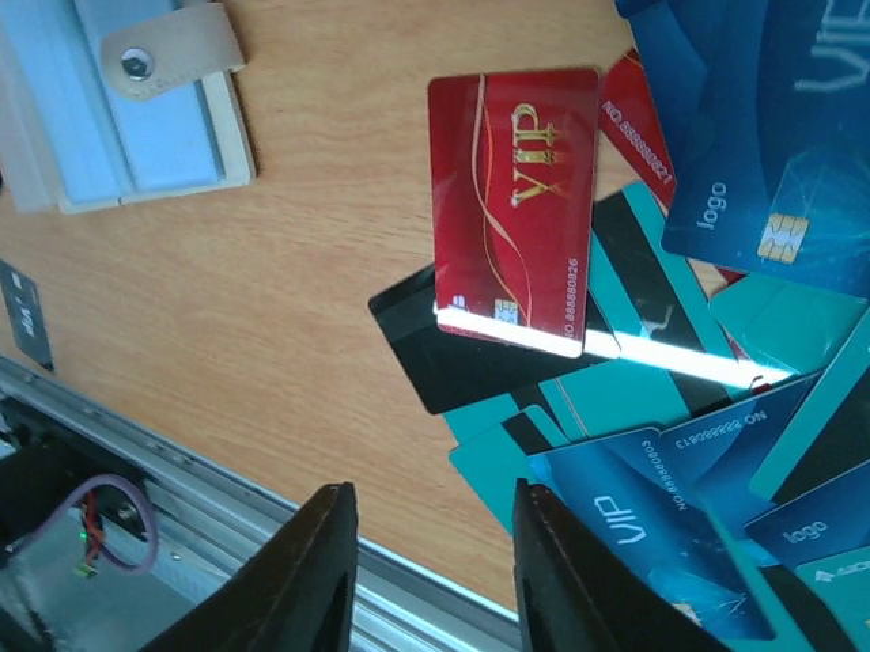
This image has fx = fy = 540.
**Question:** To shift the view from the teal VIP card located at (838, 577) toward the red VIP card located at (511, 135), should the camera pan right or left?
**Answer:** Left.

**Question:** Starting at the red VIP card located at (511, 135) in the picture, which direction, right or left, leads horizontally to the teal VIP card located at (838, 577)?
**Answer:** Right.

